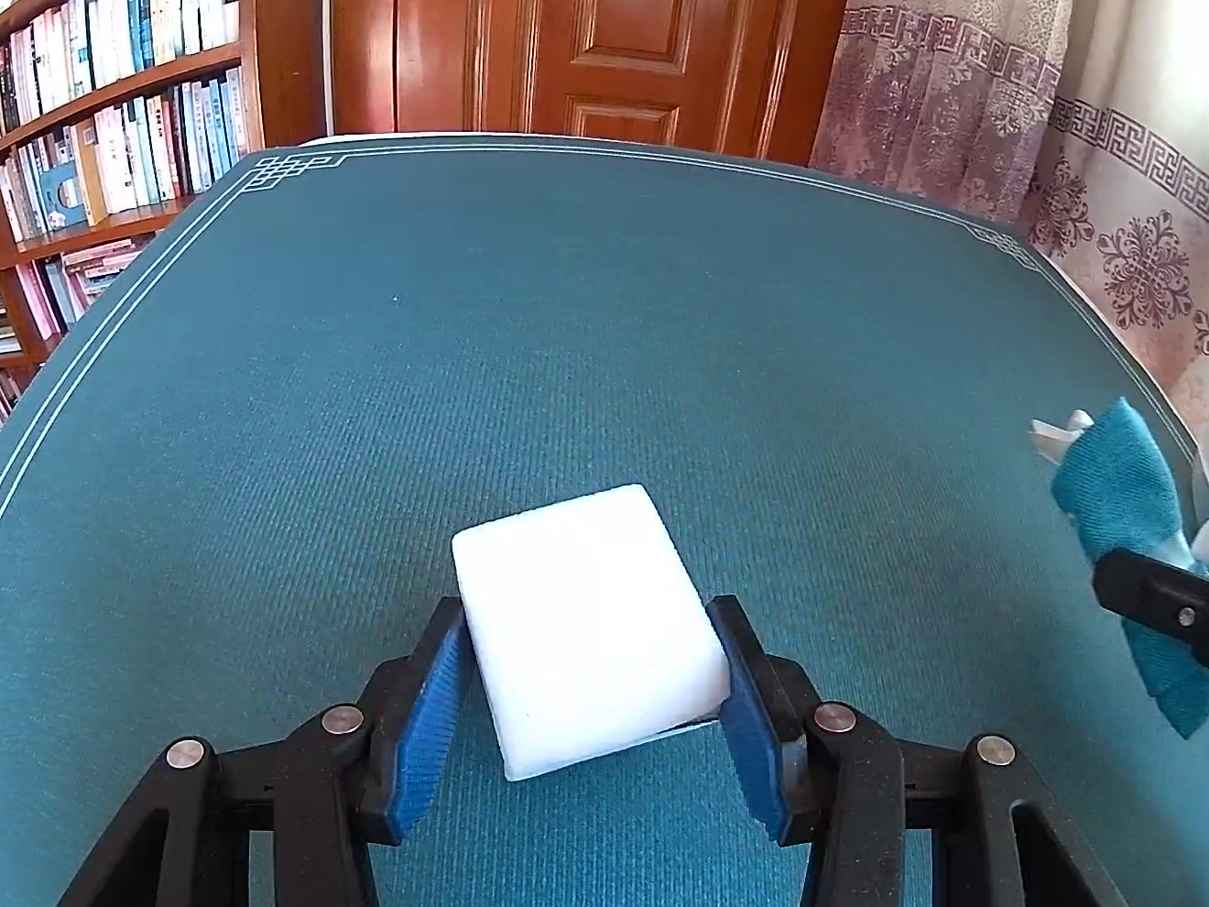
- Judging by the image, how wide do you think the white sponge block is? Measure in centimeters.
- 4.3 centimetres
